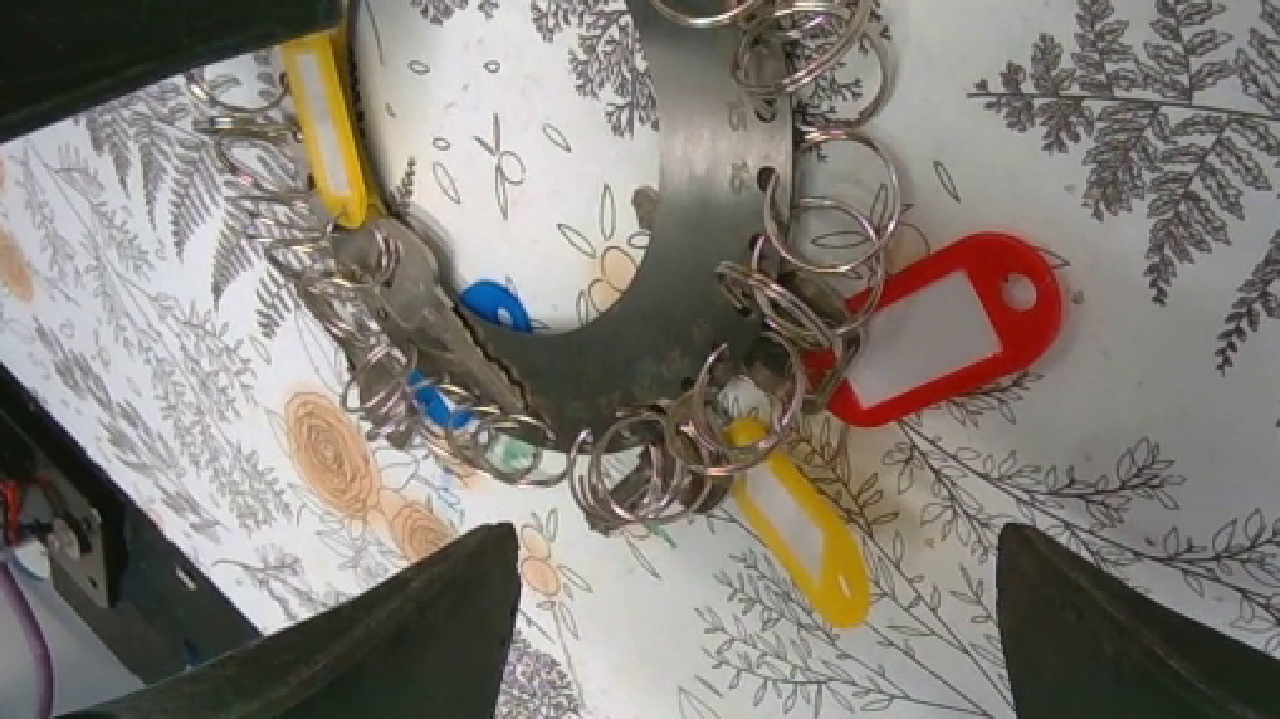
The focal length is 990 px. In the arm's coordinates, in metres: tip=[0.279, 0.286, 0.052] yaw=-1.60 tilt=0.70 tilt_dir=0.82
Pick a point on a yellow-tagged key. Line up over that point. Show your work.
Yellow-tagged key: pixel (788, 509)
Going straight down, the gripper lands at: (869, 450)
Error right in the image: about -0.011 m
Error up in the image: about -0.011 m
Image right, in the arm's axes = (cos(yaw), sin(yaw)) = (cos(-1.60), sin(-1.60)) = (-0.029, -1.000)
Image up, in the arm's axes = (-sin(yaw), cos(yaw)) = (1.000, -0.029)
Move = error right * image right + error up * image up = -0.011 * (-0.029, -1.000) + (-0.011) * (1.000, -0.029) = (-0.011, 0.011) m
Target = tip + move = (0.279, 0.286) + (-0.011, 0.011) = (0.268, 0.297) m
Length of the move = sqrt((-0.011)^2 + 0.011^2) = 0.016 m
Lined up before the move (within 0.02 m)? 0.016 < 0.02, so yes
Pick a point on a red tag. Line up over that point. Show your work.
Red tag: pixel (959, 325)
Going straight down, the gripper lands at: (869, 450)
Error right in the image: about 0.015 m
Error up in the image: about 0.026 m
Image right, in the arm's axes = (cos(yaw), sin(yaw)) = (cos(-1.60), sin(-1.60)) = (-0.029, -1.000)
Image up, in the arm's axes = (-sin(yaw), cos(yaw)) = (1.000, -0.029)
Move = error right * image right + error up * image up = 0.015 * (-0.029, -1.000) + 0.026 * (1.000, -0.029) = (0.026, -0.016) m
Target = tip + move = (0.279, 0.286) + (0.026, -0.016) = (0.305, 0.270) m
Length of the move = sqrt(0.026^2 + (-0.016)^2) = 0.031 m
Lined up before the move (within 0.02 m)? 0.031 >= 0.02, so no
